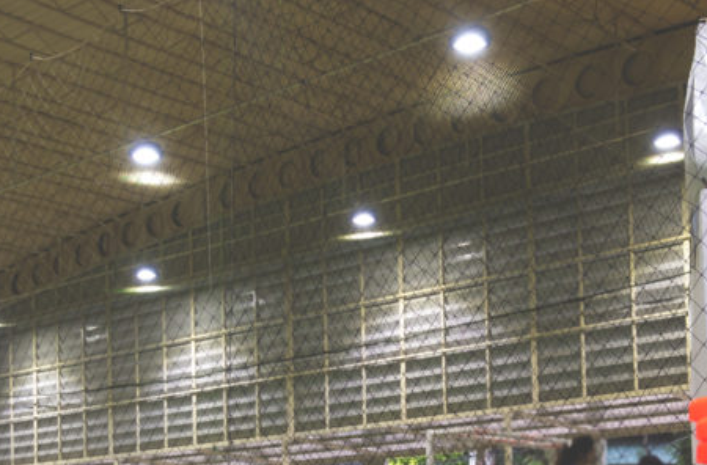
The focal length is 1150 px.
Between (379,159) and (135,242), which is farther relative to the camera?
(135,242)

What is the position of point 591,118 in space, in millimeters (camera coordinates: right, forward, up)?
(3845, 18659, 1828)

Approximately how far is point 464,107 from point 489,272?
9.37ft

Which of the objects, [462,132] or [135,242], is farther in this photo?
[135,242]

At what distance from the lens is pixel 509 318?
63.9 ft

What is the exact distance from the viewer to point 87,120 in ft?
69.1

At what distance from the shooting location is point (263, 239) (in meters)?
23.4

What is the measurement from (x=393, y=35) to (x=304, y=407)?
802 cm

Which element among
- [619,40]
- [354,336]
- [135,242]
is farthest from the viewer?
[135,242]

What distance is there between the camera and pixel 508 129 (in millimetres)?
19820

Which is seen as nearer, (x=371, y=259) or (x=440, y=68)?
(x=440, y=68)

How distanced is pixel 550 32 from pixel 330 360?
7.66 m

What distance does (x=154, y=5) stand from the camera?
17391mm

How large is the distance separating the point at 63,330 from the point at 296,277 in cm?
760

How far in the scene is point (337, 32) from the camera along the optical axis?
17650 mm

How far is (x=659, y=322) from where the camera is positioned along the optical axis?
17411 millimetres

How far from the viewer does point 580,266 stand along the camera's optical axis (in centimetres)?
1863

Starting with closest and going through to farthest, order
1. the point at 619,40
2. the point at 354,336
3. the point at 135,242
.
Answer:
the point at 619,40 → the point at 354,336 → the point at 135,242

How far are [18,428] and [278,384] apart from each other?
9.17 meters

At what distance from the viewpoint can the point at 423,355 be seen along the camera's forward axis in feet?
67.5

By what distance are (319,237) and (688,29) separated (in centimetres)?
825

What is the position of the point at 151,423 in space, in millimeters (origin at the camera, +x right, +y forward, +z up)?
(-4393, 25153, -4170)

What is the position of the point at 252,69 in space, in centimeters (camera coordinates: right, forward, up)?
(-159, 1879, 256)
